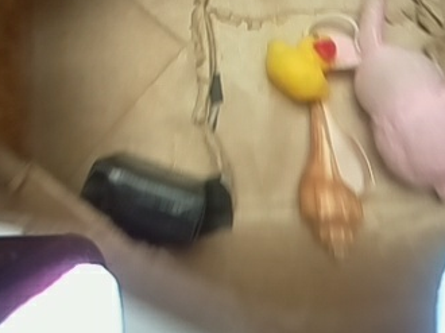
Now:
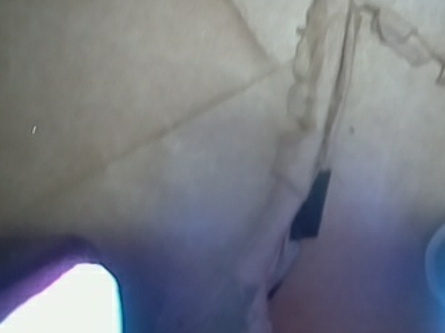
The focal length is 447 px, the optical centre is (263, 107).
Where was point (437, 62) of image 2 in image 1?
[244, 22]
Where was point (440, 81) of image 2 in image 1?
[248, 28]
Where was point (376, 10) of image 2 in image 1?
[215, 10]
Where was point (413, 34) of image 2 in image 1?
[231, 15]
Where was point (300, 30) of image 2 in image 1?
[190, 27]
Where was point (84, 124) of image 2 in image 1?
[122, 89]
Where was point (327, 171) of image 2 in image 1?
[218, 74]
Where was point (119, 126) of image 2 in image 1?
[136, 85]
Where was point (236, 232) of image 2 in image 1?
[192, 106]
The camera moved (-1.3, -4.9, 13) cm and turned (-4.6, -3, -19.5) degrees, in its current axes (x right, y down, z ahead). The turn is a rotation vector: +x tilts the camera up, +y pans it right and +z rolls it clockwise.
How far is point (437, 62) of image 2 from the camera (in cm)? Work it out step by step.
Same point in image 1: (244, 22)
Lens distortion: small
With the camera's turn undone = (244, 22) rotated by (4.6, 3, 19.5) degrees = (303, -13)
Parallax in x = 303 - 437 = -134 px
Pixels from centre = 303 - 263 = 40 px
Depth = (focal length · move right - pixels from centre · move ahead) / parallax = (447 · (-1.3) - 40 · 13) / (-134) = (-581.1 - 520) / (-134) = -1101.1 / (-134) = 8.2 cm
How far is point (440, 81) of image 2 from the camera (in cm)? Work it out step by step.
Same point in image 1: (248, 28)
Lens distortion: small
With the camera's turn undone = (248, 28) rotated by (4.6, 3, 19.5) degrees = (305, -6)
Parallax in x = 305 - 440 = -135 px
Pixels from centre = 305 - 263 = 42 px
Depth = (focal length · move right - pixels from centre · move ahead) / parallax = (447 · (-1.3) - 42 · 13) / (-135) = (-581.1 - 546) / (-135) = -1127.1 / (-135) = 8.3 cm
